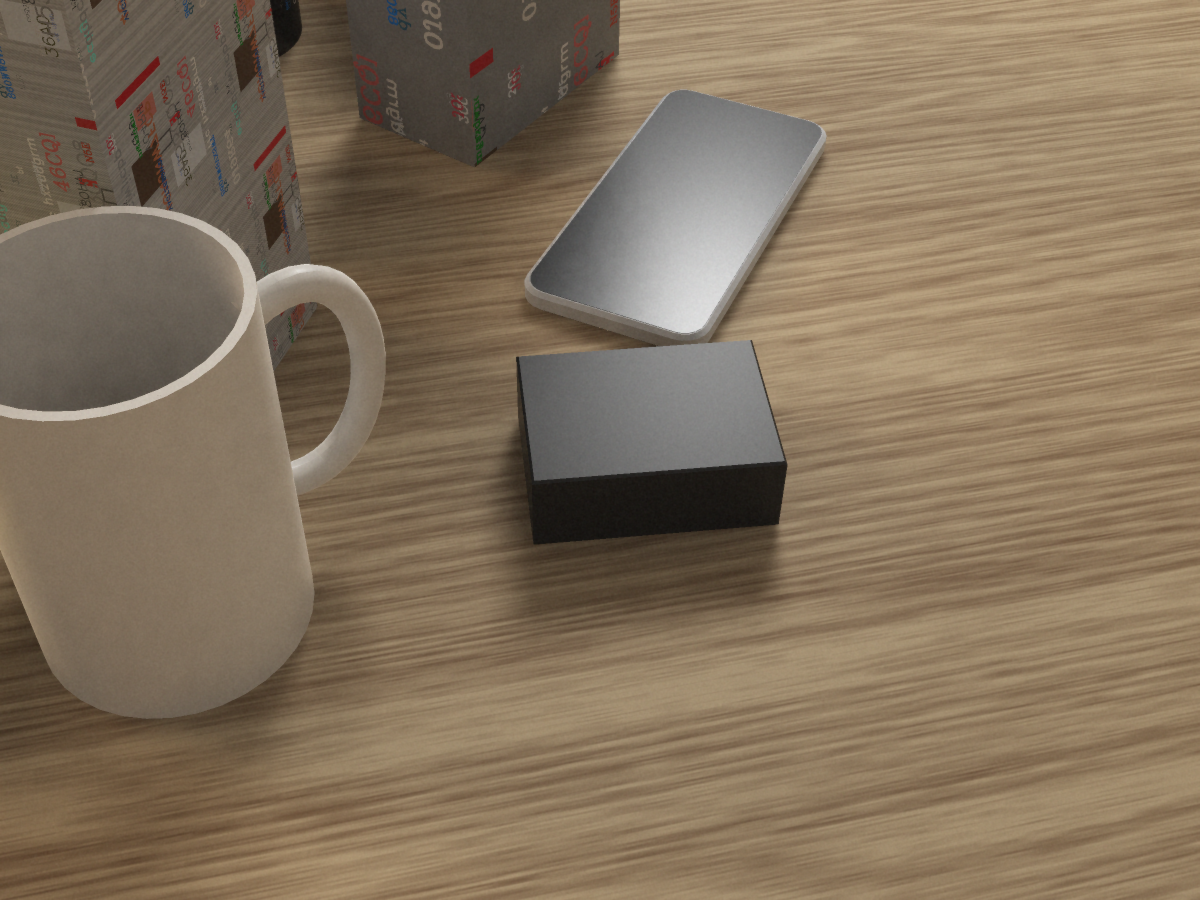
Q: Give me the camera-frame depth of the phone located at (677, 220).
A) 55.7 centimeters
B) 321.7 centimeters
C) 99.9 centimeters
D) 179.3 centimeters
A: A) 55.7 centimeters
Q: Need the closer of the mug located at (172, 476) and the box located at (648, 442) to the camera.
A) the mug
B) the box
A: A) the mug
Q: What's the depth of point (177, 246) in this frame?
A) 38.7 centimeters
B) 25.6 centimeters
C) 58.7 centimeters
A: A) 38.7 centimeters
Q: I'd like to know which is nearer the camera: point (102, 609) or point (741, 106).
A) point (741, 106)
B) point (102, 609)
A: B) point (102, 609)
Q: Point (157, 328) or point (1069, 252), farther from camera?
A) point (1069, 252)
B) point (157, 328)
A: A) point (1069, 252)
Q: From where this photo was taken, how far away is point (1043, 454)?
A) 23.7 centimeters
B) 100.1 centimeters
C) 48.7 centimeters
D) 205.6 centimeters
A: C) 48.7 centimeters
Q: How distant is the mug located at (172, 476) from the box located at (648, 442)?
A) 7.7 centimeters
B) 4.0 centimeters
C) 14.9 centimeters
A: C) 14.9 centimeters
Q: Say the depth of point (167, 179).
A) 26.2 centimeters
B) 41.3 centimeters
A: B) 41.3 centimeters
